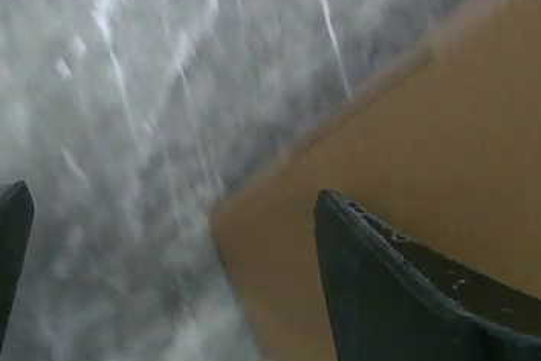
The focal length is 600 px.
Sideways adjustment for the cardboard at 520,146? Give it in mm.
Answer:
Right: 67 millimeters.
